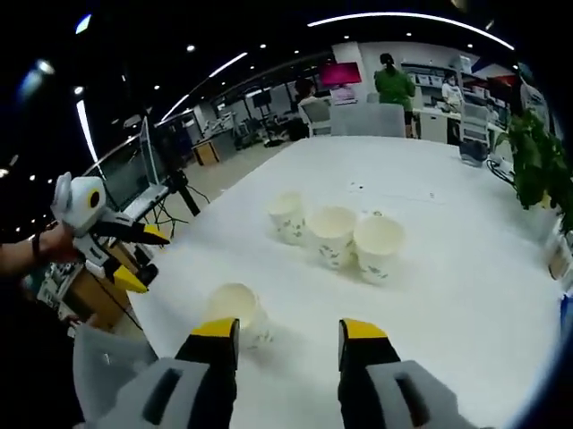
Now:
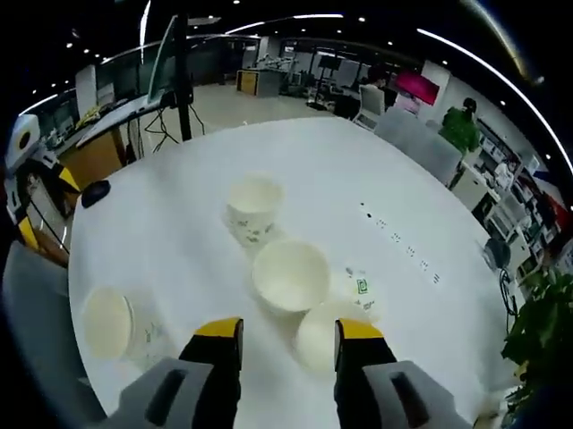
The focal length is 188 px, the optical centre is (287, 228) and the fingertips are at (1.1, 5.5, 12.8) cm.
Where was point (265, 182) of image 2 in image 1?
[284, 196]
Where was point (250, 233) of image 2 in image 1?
[294, 229]
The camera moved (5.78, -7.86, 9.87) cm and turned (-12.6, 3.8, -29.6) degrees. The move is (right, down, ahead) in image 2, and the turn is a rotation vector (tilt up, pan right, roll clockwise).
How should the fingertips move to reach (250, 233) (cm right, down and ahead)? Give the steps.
Match in image 1: (294, 229)
Lens distortion: small
Without the rotation = (294, 229) rotated by (12.6, -3.8, 29.6) degrees = (291, 189)
Parallax in y = 189 − 233 = -44 px
Pixels from centre = 189 − 228 = -39 px
Depth = (focal length × move down − pixels from centre × move ahead) ÷ parallax = (188 × (-7.86) − (-39) × 9.87) ÷ (-44) = (-1477.68 − (-384.93)) ÷ (-44) = -1092.75 ÷ (-44) = 24.8 cm
Right of the camera = (x − centre x) × depth ÷ focal length = (250 − 287) × 24.8 ÷ 188 = -4.9 cm
Down from the camera = (y − centre y) × depth ÷ focal length = (233 − 228) × 24.8 ÷ 188 = 0.7 cm
Offset = (right, down, depth) − fingertips = (-4.9, 0.7, 24.8) − (1.1, 5.5, 12.8) = (-6.0, -4.8, 12.0) cm
Between the fingers? no
